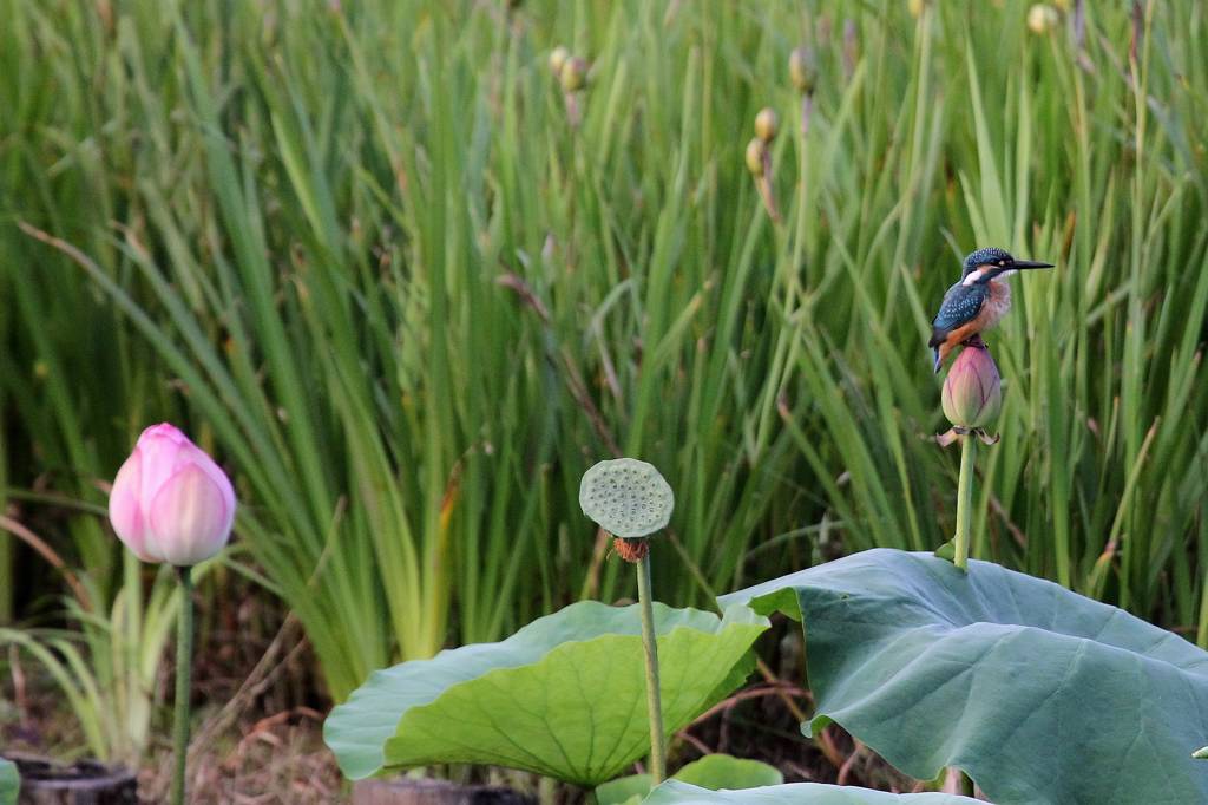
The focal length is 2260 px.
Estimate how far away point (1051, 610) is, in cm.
209.9
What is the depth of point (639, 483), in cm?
177.4
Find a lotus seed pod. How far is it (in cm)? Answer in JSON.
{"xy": [625, 497], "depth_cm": 177.0}
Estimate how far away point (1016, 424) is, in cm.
265.5
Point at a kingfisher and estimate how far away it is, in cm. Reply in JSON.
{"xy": [975, 300], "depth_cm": 200.1}
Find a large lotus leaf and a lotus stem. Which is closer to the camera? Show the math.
Large lotus leaf: pixel (545, 695), depth ≈ 211.7 cm
Lotus stem: pixel (652, 674), depth ≈ 184.0 cm
Depths: 184.0 < 211.7
Answer: lotus stem
